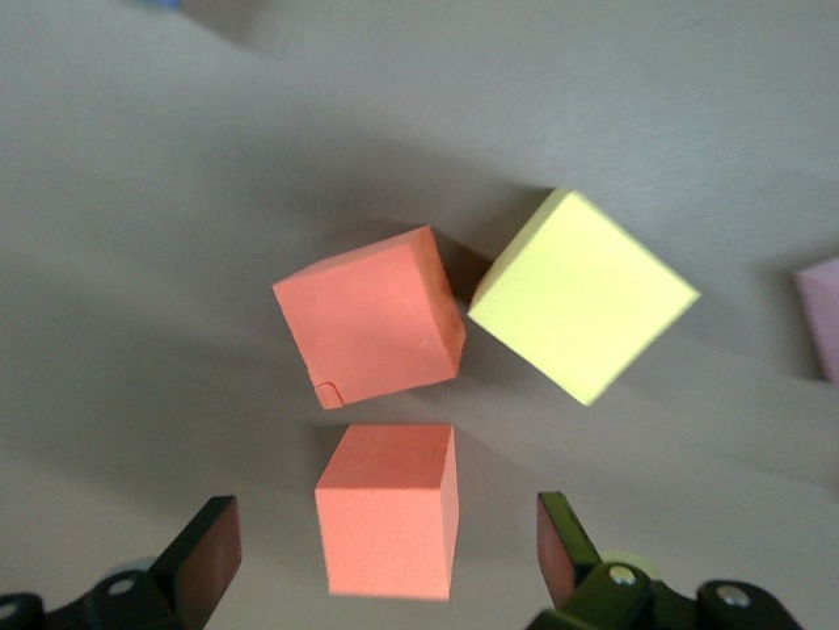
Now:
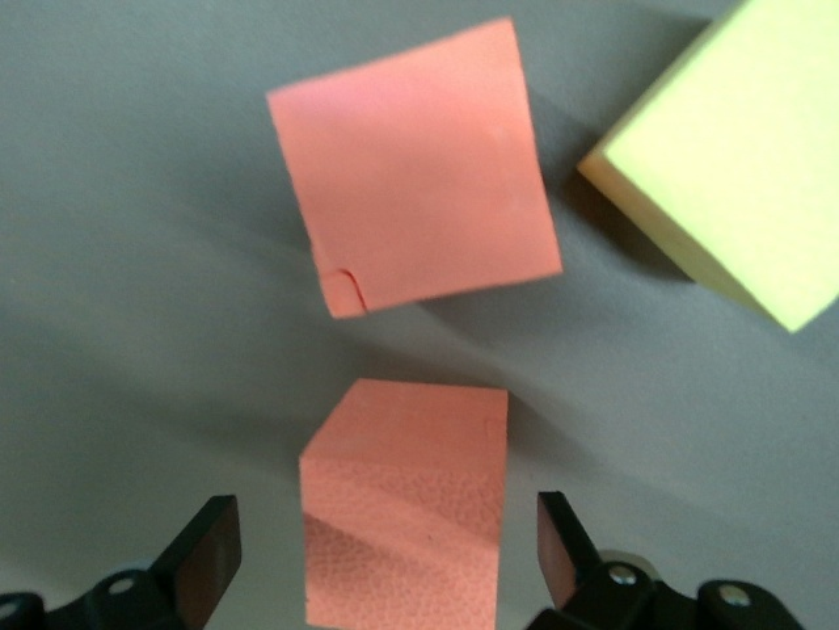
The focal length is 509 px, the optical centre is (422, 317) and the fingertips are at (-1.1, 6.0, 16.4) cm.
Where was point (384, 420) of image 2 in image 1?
[368, 456]
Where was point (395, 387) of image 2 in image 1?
[374, 430]
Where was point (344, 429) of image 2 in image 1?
[341, 466]
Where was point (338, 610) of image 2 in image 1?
[349, 582]
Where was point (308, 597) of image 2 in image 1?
[329, 575]
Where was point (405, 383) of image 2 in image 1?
[381, 426]
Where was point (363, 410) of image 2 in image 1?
[354, 450]
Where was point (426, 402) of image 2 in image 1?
[393, 440]
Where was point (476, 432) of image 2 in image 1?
[428, 460]
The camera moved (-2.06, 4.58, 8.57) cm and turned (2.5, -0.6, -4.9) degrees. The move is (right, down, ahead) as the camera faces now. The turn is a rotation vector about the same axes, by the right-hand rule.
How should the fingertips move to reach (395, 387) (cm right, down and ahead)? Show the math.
Same point in image 1: (374, 430)
Lens distortion: small
With the camera's turn undone = (374, 430) rotated by (-2.5, 0.6, 4.9) degrees = (368, 449)
Parallax in y = 449 − 387 = 62 px
Pixels from centre = 449 − 317 = 132 px
Depth = (focal length × move down − pixels from centre × move ahead) ÷ parallax = (509 × 4.58 − 132 × 8.57) ÷ 62 = (2331.22 − 1131.24) ÷ 62 = 1199.98 ÷ 62 = 19.4 cm
Right of the camera = (x − centre x) × depth ÷ focal length = (395 − 422) × 19.4 ÷ 509 = -1.0 cm
Down from the camera = (y − centre y) × depth ÷ focal length = (387 − 317) × 19.4 ÷ 509 = 2.7 cm
From the fingertips = (right, down, depth) − fingertips = (-1.0, 2.7, 19.4) − (-1.1, 6.0, 16.4) = (0.1, -3.3, 3.0) cm
Would the fingertips close on that exact spot? no
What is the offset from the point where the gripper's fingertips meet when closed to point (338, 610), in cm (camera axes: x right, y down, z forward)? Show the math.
Same point in image 1: (349, 582)
Lens distortion: small, but the shift is too small to rely on once the turn is undone
Depth by eye ≈ 14.5 cm
Right of the camera ≈ -2.4 cm
Down from the camera ≈ 8.5 cm
From the fingertips = (right, down, depth) − fingertips = (-2.4, 8.5, 14.5) − (-1.1, 6.0, 16.4) = (-1.3, 2.5, -1.9) cm
Would the fingertips close on that exact spot? no
